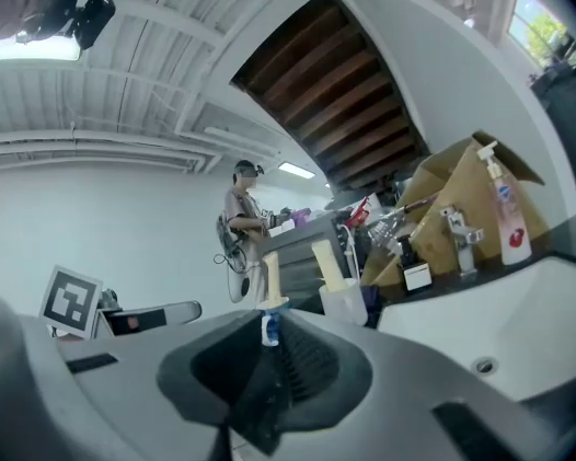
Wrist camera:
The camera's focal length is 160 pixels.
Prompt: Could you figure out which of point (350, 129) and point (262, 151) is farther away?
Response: point (262, 151)

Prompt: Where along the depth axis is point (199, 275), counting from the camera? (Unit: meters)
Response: 1.78

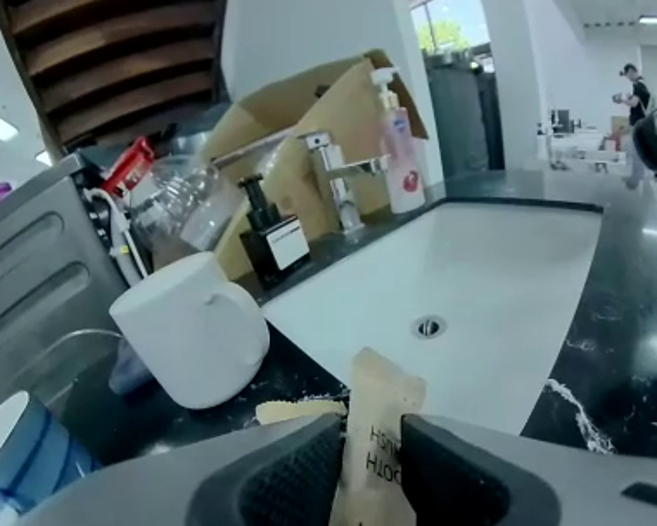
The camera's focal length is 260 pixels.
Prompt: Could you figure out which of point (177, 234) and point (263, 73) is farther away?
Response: point (263, 73)

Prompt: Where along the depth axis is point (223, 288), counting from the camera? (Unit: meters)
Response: 0.15

